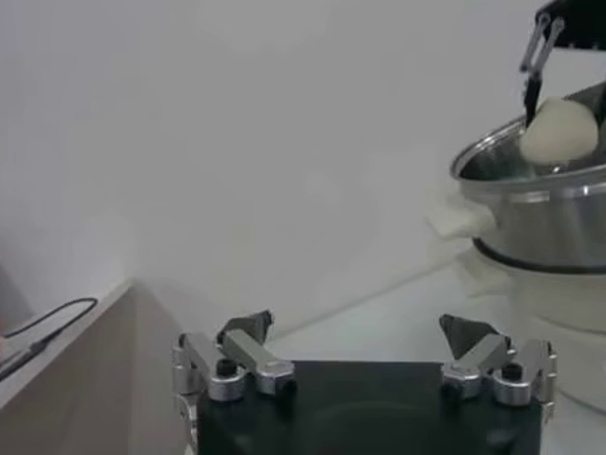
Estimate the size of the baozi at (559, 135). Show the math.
Actual span ≈ 6.2 cm
Endpoints: (559, 98), (559, 164)
Apparent span = 164 - 98 = 66 px
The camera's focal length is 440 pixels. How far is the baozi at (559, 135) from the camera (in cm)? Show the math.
Distance = focal length * actual span / apparent span = 440 * 6.2 / 66 = 41.3 cm
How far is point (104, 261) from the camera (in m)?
0.722
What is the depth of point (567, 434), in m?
0.368
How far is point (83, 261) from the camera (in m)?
0.722
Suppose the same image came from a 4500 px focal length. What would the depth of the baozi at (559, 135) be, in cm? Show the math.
Distance = focal length * actual span / apparent span = 4500 * 6.2 / 66 = 422.7 cm
